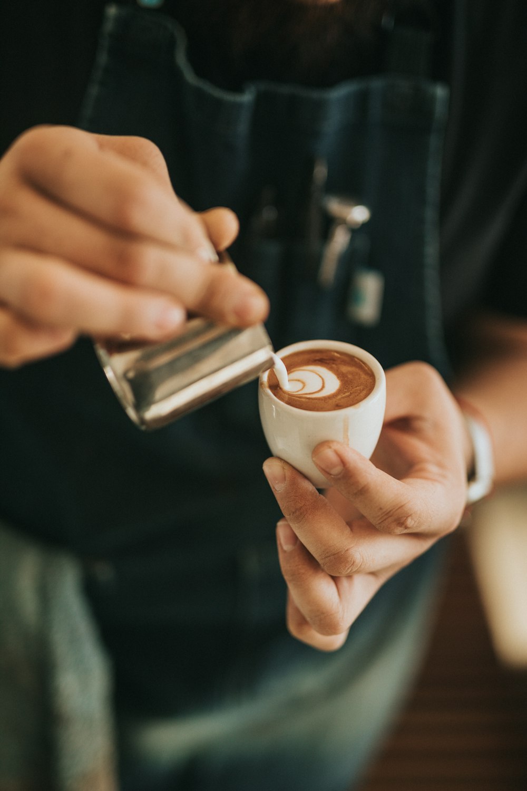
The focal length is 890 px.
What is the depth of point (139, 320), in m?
0.388
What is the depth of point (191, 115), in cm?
56.2
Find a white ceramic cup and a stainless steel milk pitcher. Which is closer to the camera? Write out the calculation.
White ceramic cup: at (321, 425), depth: about 45.8 cm
Stainless steel milk pitcher: at (183, 368), depth: about 41.3 cm
Comparison: 41.3 < 45.8
Closer: stainless steel milk pitcher
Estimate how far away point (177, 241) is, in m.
0.392
